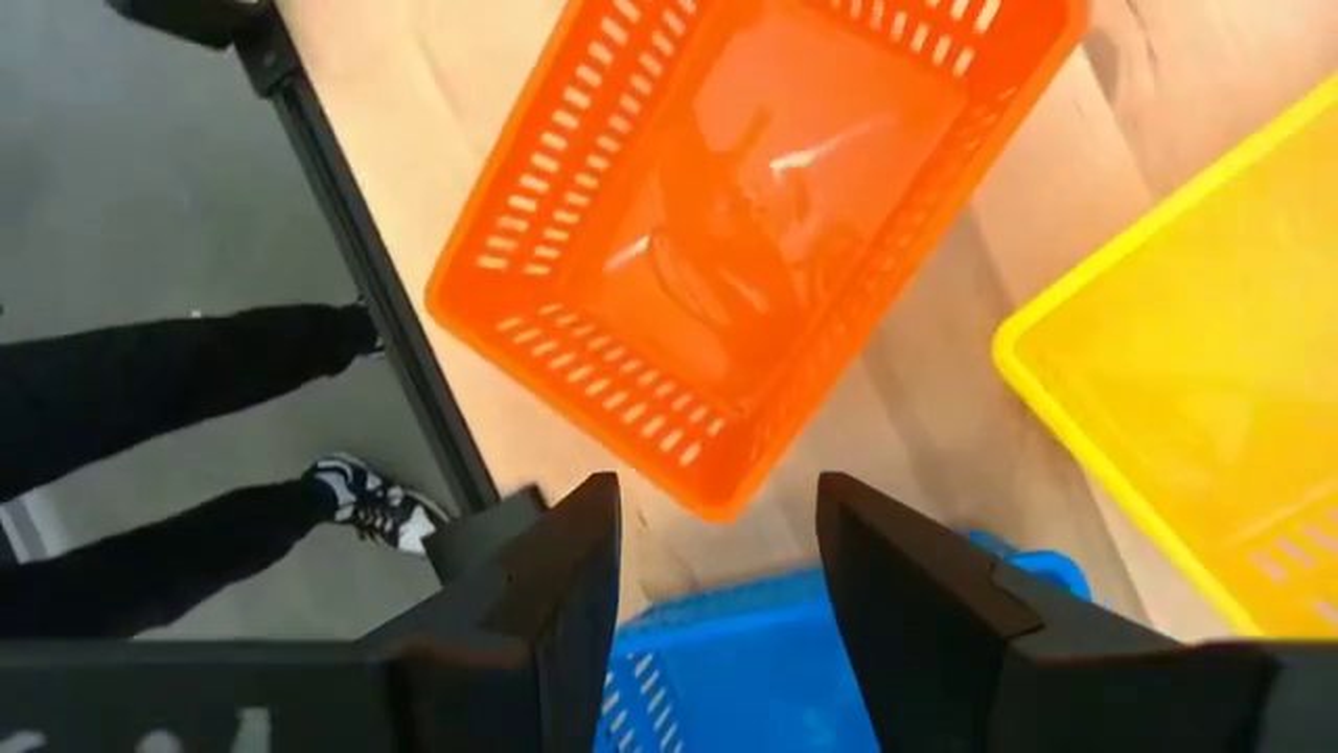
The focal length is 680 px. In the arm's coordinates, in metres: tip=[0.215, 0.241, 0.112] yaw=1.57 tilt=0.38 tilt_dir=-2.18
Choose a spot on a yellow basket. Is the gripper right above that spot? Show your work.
Yellow basket: pixel (1167, 356)
Where the gripper would land: (790, 414)
Gap right in the image ≈ 0.101 m
Gap up in the image ≈ 0.013 m
Image right, in the arm's axes = (cos(yaw), sin(yaw)) = (cos(1.57), sin(1.57)) = (0.001, 1.000)
Image up, in the arm's axes = (-sin(yaw), cos(yaw)) = (-1.000, 0.001)
Move = gap right * image right + gap up * image up = 0.101 * (0.001, 1.000) + 0.013 * (-1.000, 0.001) = (-0.013, 0.101) m
Goal = tip + move = (0.215, 0.241) + (-0.013, 0.101) = (0.202, 0.342) m
Length of the move = sqrt((-0.013)^2 + 0.101^2) = 0.102 m
Lined up (within 0.02 m)? 0.102 >= 0.02, so no
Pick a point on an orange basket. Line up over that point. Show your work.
Orange basket: pixel (749, 143)
Where the gripper would land: (790, 414)
Gap right in the image ≈ -0.023 m
Gap up in the image ≈ 0.080 m
Image right, in the arm's axes = (cos(yaw), sin(yaw)) = (cos(1.57), sin(1.57)) = (0.001, 1.000)
Image up, in the arm's axes = (-sin(yaw), cos(yaw)) = (-1.000, 0.001)
Move = gap right * image right + gap up * image up = -0.023 * (0.001, 1.000) + 0.080 * (-1.000, 0.001) = (-0.080, -0.023) m
Goal = tip + move = (0.215, 0.241) + (-0.080, -0.023) = (0.135, 0.218) m
Length of the move = sqrt((-0.080)^2 + (-0.023)^2) = 0.083 m
Lined up before moving (within 0.02 m)? 0.083 >= 0.02, so no
